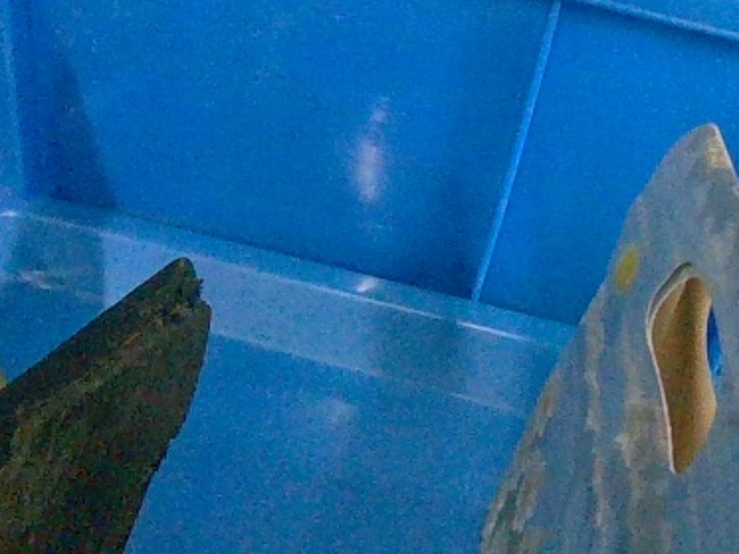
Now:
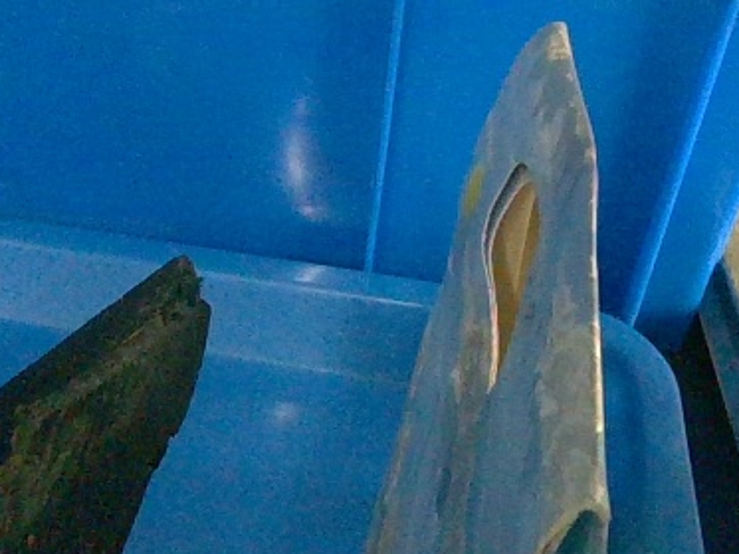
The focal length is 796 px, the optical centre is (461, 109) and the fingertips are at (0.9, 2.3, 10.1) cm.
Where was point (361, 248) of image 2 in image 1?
[470, 277]
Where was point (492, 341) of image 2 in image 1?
[664, 419]
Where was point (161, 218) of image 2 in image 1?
[277, 231]
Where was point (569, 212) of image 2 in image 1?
out of view
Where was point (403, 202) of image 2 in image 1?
[517, 238]
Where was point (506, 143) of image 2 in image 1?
[666, 236]
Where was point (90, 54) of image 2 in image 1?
[233, 82]
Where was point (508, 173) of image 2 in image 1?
[672, 267]
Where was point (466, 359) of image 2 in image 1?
[635, 429]
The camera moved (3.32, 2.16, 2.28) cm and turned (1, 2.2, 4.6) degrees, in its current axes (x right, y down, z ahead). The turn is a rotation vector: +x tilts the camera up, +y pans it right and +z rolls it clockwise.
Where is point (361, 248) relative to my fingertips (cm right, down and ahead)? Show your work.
Match in image 1: (470, 277)
Lens distortion: small
Without the rotation = (470, 277) rotated by (-1, -2.2, -4.6) degrees = (453, 292)
Disparity in x = 453 - 361 = 92 px
Pixels from centre = 453 - 461 = -8 px
Depth = (focal length * move right - pixels from centre * move ahead) / disparity = (796 * 3.32 - (-8) * 2.28) / 92 = (2642.72 - (-18.24)) / 92 = 2660.96 / 92 = 28.9 cm
Right of the camera = (x - centre x) * depth / focal length = (361 - 461) * 28.9 / 796 = -3.6 cm
Down from the camera = (y - centre y) * depth / focal length = (248 - 109) * 28.9 / 796 = 5.0 cm
Offset = (right, down, depth) - fingertips = (-3.6, 5.0, 28.9) - (0.9, 2.3, 10.1) = (-4.5, 2.7, 18.8) cm
If I closed now, would that point be between the fingertips? no
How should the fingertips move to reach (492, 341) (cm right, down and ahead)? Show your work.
Match in image 1: (664, 419)
Lens distortion: small
Without the rotation = (664, 419) rotated by (-1, -2.2, -4.6) degrees = (658, 416)
Disparity in x = 658 - 492 = 166 px
Pixels from centre = 658 - 461 = 197 px
Depth = (focal length * move right - pixels from centre * move ahead) / disparity = (796 * 3.32 - 197 * 2.28) / 166 = (2642.72 - 449.16) / 166 = 2193.56 / 166 = 13.2 cm
Right of the camera = (x - centre x) * depth / focal length = (492 - 461) * 13.2 / 796 = 0.5 cm
Down from the camera = (y - centre y) * depth / focal length = (341 - 109) * 13.2 / 796 = 3.8 cm
Offset = (right, down, depth) - fingertips = (0.5, 3.8, 13.2) - (0.9, 2.3, 10.1) = (-0.4, 1.5, 3.1) cm
If I closed now, would that point be between the fingertips? no
